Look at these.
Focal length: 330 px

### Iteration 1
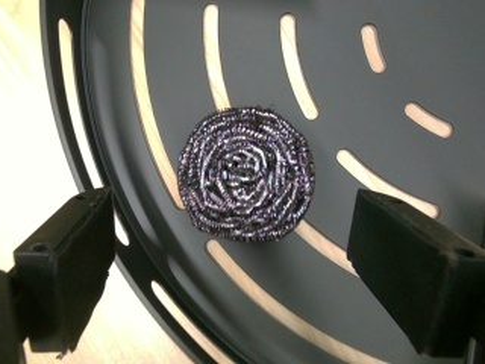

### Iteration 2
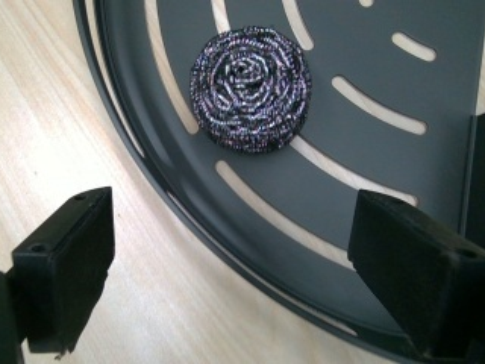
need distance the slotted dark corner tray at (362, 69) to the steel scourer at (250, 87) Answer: 7.9 cm
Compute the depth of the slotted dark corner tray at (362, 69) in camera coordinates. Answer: 18.3 cm
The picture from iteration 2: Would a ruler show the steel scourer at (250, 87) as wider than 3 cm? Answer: Yes
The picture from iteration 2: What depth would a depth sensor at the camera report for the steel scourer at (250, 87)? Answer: 14.9 cm
